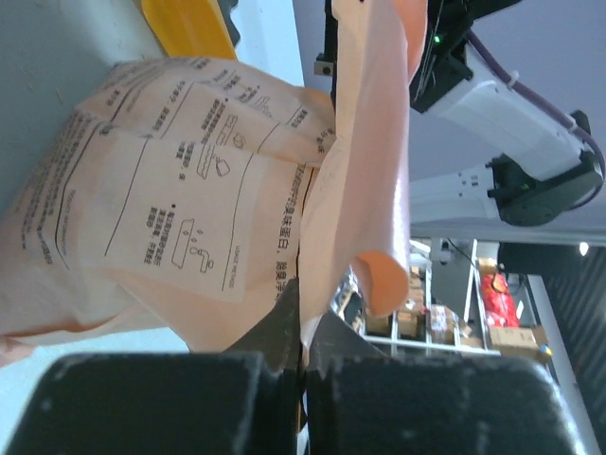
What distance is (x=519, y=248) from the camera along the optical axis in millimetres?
1171

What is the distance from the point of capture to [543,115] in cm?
38.2

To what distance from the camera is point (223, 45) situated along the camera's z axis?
32.9cm

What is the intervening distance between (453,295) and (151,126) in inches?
53.56

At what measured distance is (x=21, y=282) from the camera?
0.19 meters

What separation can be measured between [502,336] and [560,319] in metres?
0.63

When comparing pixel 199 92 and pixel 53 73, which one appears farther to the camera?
pixel 53 73

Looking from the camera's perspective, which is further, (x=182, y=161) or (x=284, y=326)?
(x=182, y=161)

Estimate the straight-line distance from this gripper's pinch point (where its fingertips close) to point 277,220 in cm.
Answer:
3.0

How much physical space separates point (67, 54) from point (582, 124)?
502 millimetres

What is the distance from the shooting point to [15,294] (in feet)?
0.61

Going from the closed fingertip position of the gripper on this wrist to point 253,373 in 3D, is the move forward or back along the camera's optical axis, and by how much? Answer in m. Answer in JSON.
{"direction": "back", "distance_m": 0.114}

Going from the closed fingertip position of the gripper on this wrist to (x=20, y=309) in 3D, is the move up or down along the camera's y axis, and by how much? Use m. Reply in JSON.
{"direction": "down", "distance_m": 0.023}

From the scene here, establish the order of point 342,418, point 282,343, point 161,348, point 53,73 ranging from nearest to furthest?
point 342,418 → point 282,343 → point 53,73 → point 161,348

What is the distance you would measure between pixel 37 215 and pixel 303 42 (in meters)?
0.69

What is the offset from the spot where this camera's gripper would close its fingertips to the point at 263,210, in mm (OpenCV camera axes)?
(-17, -27, 19)

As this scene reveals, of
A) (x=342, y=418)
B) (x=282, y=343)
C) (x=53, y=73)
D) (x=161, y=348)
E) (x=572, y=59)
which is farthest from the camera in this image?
(x=572, y=59)

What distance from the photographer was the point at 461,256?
1.30m

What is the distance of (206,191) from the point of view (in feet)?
0.57

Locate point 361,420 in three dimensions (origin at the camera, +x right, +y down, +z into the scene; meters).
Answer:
(0.005, 0.016, 0.031)

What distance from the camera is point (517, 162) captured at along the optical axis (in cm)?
43.1

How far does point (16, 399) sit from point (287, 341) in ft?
0.74

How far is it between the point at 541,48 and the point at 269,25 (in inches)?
19.35

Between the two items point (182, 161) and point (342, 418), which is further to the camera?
point (182, 161)

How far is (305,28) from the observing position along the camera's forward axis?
0.74 metres

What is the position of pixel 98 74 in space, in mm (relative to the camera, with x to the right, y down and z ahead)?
(-147, -111, 260)

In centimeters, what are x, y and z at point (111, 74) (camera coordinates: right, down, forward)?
(-13.6, -10.9, 25.6)
